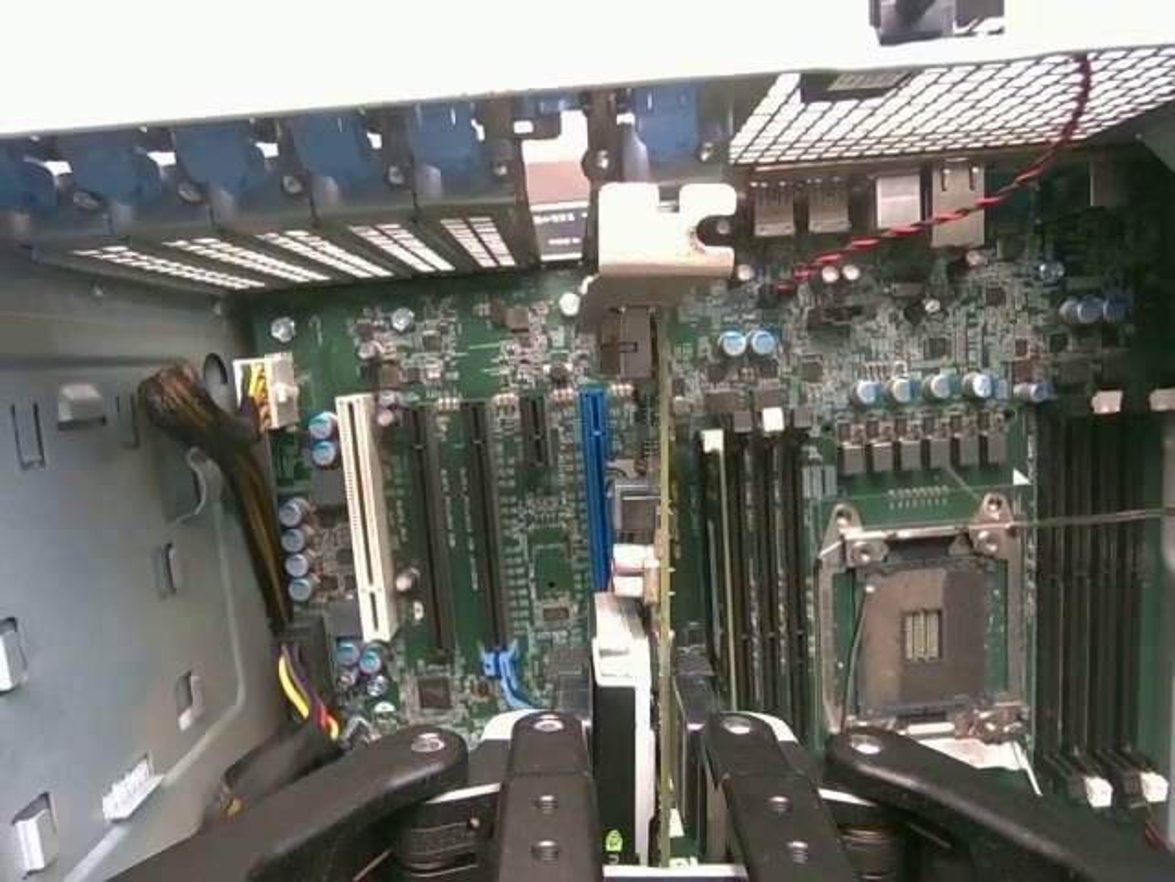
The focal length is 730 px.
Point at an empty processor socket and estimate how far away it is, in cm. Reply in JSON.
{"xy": [922, 634], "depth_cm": 26.7}
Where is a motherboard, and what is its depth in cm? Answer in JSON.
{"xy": [882, 368], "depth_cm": 25.6}
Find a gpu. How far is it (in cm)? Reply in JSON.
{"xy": [625, 699], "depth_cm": 12.8}
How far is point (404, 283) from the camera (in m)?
0.25
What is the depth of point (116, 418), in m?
0.18
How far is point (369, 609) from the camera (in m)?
0.25
